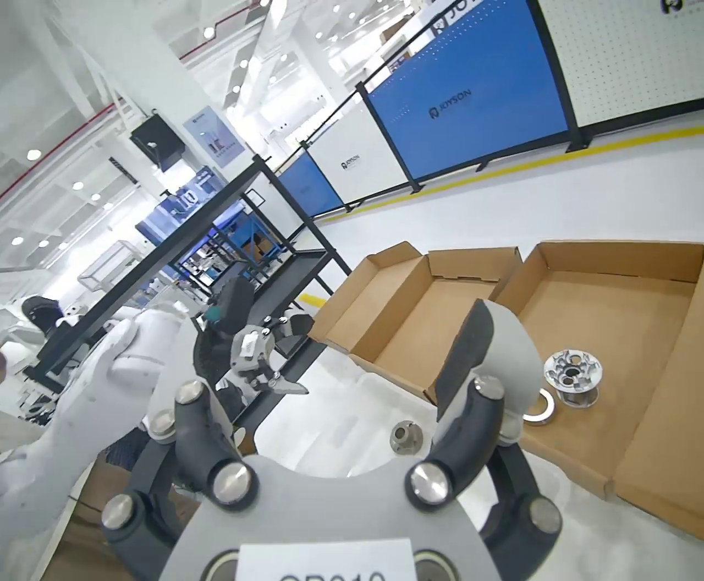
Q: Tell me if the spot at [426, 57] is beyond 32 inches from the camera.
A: Yes
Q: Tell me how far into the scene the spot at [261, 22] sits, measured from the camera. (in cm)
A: About 322.8 centimeters.
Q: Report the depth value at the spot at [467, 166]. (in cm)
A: It's about 211.5 centimeters away.
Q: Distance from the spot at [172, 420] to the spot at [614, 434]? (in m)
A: About 0.414 meters, straight-line.
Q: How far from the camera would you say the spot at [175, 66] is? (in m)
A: Somewhere near 2.662 meters.
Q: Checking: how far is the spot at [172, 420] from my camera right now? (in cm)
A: Roughly 7.4 centimeters.
